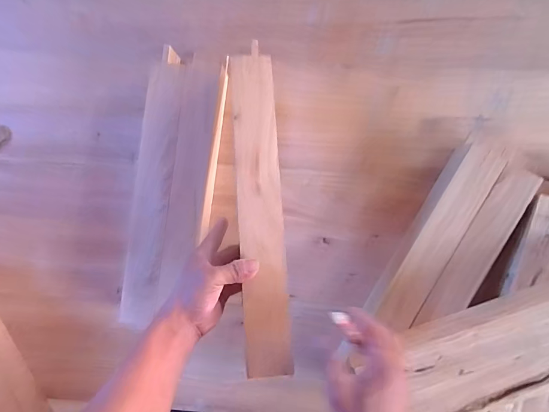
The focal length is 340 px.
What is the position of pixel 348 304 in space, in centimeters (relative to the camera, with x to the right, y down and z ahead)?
(12.8, 17.2, 60.8)

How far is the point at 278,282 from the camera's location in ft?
1.427

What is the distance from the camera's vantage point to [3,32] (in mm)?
616

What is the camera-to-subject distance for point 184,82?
55.7 cm

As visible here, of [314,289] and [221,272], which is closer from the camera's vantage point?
[221,272]

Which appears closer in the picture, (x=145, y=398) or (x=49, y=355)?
(x=145, y=398)

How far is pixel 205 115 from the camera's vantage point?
55.2 centimetres

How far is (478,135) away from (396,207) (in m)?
0.174

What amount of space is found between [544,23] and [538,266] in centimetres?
38.8

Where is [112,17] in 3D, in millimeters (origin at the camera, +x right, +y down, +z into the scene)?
(-292, -339, 607)

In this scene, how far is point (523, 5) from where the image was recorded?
1.886 ft

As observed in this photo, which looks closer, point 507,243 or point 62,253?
point 507,243

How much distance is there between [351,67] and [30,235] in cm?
66.6

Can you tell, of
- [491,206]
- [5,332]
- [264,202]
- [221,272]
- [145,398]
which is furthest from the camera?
[5,332]

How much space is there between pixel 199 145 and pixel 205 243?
0.171 m

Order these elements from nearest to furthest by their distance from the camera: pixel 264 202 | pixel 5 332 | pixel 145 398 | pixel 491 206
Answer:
pixel 145 398 → pixel 264 202 → pixel 491 206 → pixel 5 332

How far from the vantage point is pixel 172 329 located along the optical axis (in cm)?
37.8

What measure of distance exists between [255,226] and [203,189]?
14.7 cm

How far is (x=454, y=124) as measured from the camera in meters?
0.586

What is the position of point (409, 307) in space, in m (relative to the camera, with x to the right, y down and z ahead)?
(0.208, 0.157, 0.543)

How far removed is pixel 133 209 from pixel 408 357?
0.479 m

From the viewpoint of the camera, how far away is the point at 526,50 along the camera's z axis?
1.915ft

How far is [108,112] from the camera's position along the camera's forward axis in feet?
2.029
